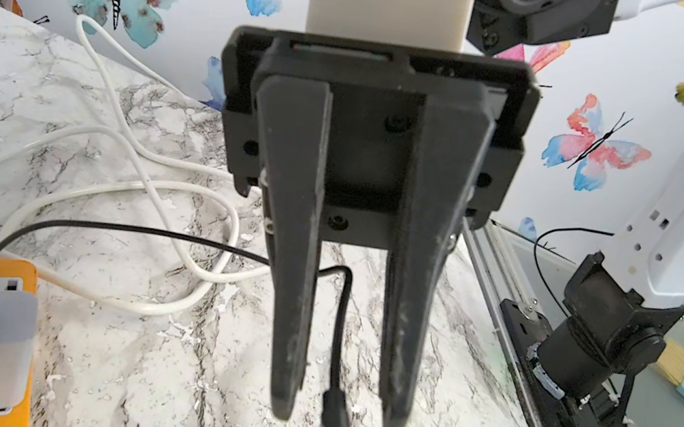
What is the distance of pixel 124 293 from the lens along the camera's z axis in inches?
13.67

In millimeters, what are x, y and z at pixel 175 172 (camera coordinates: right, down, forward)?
(-177, -42, 479)

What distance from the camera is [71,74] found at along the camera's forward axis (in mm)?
516

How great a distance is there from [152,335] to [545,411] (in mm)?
387

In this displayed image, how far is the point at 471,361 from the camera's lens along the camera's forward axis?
0.499m

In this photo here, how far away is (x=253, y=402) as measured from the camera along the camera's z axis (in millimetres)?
337

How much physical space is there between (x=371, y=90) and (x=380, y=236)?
48 millimetres

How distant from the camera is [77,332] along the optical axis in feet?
1.010

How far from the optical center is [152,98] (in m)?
0.565

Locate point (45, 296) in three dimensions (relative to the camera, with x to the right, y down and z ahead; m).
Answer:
(-0.207, 0.054, 0.315)

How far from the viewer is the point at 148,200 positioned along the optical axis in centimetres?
43.2

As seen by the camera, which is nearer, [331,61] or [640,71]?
[331,61]

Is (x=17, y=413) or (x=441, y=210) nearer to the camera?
(x=441, y=210)

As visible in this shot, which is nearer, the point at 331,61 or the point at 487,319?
the point at 331,61

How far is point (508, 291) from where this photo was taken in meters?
0.647

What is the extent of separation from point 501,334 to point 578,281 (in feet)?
0.395

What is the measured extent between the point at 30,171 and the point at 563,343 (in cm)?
53.6

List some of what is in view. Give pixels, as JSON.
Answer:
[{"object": "black cable", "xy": [125, 228]}]
